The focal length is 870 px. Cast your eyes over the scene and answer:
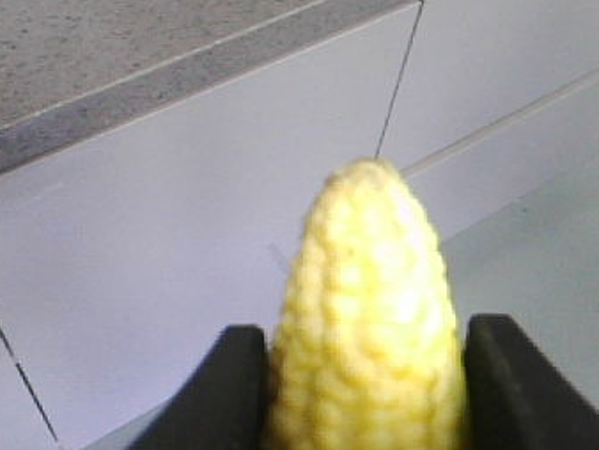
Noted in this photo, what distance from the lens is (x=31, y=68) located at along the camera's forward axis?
0.569 m

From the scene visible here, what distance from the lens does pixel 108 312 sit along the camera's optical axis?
78.8 cm

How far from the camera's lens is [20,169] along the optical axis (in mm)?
518

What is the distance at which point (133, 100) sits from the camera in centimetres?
59.7

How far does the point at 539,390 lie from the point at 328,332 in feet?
0.080

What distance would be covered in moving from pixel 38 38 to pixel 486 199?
0.870m

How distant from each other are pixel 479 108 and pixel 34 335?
1.734 feet

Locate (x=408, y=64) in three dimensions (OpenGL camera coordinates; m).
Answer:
(0.101, 0.148, -0.793)

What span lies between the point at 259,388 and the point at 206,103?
58.0cm

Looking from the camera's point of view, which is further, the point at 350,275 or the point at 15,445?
the point at 15,445

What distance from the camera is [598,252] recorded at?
1.538 m

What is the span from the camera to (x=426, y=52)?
0.792 meters

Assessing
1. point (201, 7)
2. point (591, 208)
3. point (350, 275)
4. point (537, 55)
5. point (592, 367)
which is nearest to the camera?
point (350, 275)

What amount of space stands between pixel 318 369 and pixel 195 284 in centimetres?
72.8

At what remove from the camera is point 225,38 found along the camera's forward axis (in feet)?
1.957

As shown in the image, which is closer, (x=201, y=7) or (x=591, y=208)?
(x=201, y=7)

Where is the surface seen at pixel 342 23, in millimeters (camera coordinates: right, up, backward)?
(34, 155, -664)

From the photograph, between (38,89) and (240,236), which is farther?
(240,236)

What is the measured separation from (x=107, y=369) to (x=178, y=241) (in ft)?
0.800

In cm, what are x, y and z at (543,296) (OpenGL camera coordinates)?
(41.8, -12.3, -148.8)

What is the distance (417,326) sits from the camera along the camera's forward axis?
9.8 cm

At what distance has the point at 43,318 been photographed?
28.89 inches

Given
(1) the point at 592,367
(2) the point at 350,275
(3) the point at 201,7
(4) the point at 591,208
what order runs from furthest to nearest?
(4) the point at 591,208
(1) the point at 592,367
(3) the point at 201,7
(2) the point at 350,275
